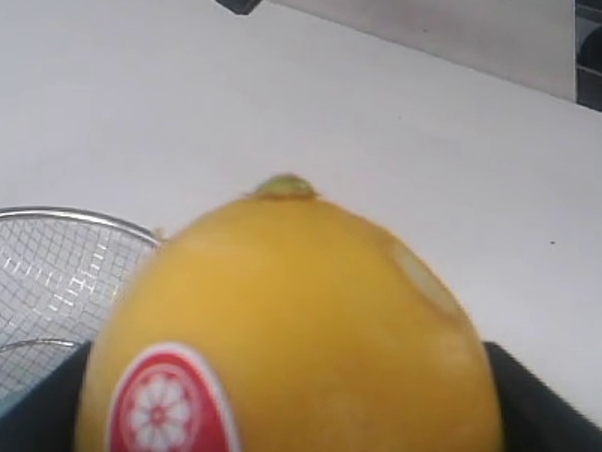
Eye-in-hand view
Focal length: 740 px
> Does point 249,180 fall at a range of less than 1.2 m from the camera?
Yes
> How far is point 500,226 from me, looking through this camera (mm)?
572 mm
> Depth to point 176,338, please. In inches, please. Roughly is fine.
3 in
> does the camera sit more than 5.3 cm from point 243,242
Yes
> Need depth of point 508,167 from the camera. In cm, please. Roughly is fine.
63 cm
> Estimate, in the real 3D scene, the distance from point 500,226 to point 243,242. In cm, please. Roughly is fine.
51 cm
